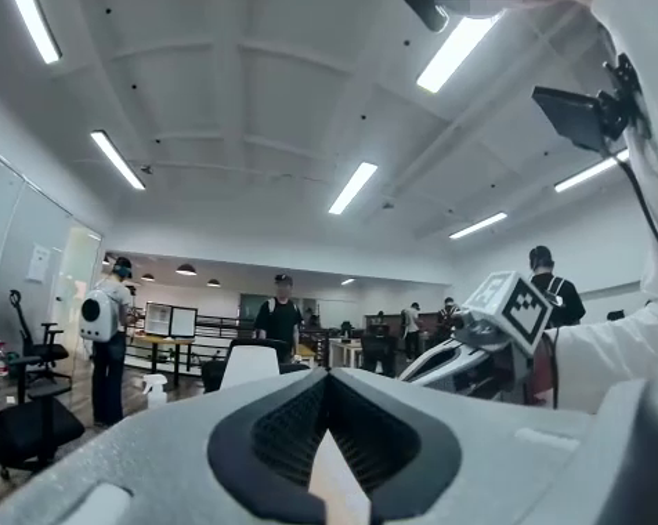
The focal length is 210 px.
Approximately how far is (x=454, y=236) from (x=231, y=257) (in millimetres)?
4370

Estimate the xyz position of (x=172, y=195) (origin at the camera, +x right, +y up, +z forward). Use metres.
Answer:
(-3.186, 1.384, 3.596)

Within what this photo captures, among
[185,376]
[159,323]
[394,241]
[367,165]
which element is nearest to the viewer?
[367,165]

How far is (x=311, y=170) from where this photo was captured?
351.3cm

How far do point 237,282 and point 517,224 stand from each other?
6.88 meters

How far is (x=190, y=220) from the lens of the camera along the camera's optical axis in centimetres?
359.9

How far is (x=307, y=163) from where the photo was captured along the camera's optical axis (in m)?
3.37

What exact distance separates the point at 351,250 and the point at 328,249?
1.714 feet

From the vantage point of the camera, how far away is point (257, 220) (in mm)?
4001

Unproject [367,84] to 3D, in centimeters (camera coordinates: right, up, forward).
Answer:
(43.2, 204.6, 198.0)

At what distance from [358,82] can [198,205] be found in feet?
11.59

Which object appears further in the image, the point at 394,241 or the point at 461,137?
the point at 394,241

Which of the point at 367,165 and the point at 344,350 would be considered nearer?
the point at 367,165

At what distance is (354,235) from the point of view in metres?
4.56

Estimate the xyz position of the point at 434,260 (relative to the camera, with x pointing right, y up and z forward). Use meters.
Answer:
(2.709, 0.063, 5.033)

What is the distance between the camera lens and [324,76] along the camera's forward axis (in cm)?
197.9

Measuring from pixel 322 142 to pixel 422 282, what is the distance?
12.371 ft

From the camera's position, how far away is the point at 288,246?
4.04 m

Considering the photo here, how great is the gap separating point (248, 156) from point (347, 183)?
192.9 cm

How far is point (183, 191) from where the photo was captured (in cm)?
368.4

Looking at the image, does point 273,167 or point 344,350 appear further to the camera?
point 344,350

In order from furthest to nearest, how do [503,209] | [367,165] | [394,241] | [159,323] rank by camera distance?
[394,241] > [503,209] > [159,323] > [367,165]

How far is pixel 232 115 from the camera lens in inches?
95.30
